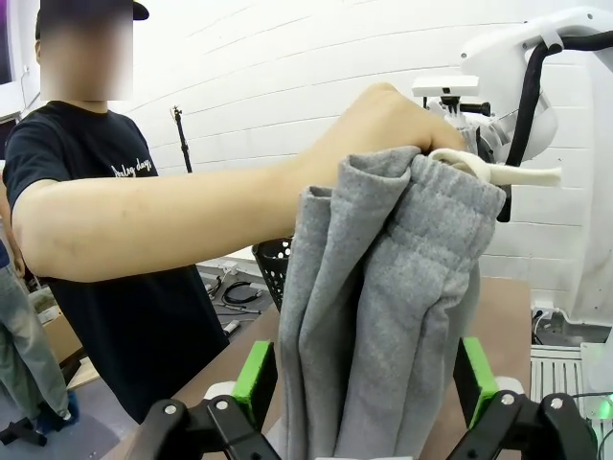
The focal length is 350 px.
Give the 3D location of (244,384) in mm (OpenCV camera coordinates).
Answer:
(-19, 46, 97)

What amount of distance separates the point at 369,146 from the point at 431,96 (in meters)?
0.203

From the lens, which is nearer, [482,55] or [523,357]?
[482,55]

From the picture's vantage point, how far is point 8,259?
4.381ft

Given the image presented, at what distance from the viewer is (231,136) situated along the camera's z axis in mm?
2147

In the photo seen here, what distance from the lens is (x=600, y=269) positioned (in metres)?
1.314

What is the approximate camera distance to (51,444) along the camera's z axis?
128.6cm

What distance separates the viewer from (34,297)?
2.066m

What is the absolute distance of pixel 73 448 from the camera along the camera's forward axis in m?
1.288

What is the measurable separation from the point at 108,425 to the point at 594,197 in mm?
2742

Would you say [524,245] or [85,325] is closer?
[85,325]

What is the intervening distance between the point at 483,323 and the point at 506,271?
4.017ft

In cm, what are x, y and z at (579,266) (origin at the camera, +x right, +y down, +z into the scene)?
(140.9, 16.7, 137.9)

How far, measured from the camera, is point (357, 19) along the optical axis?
149.9 cm

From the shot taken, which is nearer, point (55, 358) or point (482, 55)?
point (482, 55)

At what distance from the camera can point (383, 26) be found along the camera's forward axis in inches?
57.44

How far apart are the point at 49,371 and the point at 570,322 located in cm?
294.0
